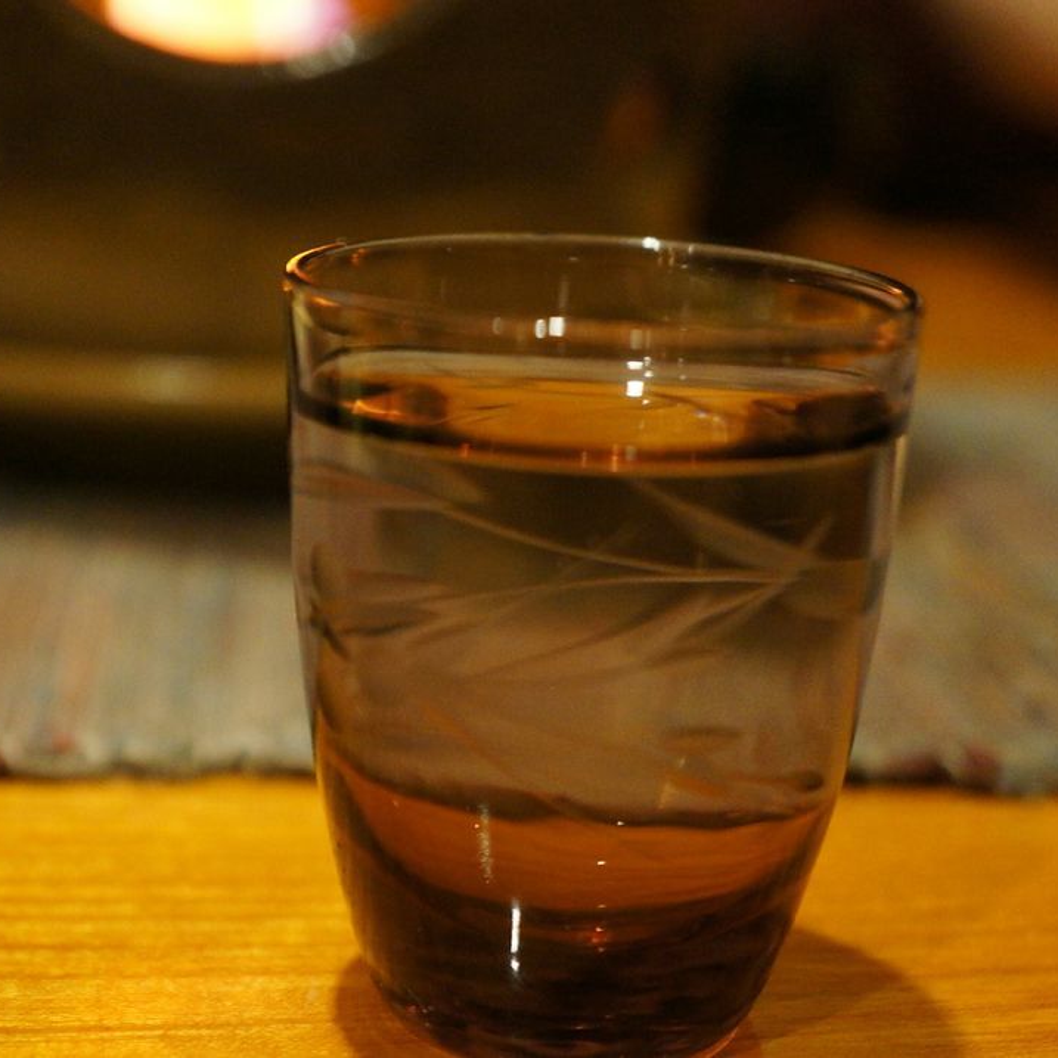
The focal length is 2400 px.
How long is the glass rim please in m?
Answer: About 0.065 m.
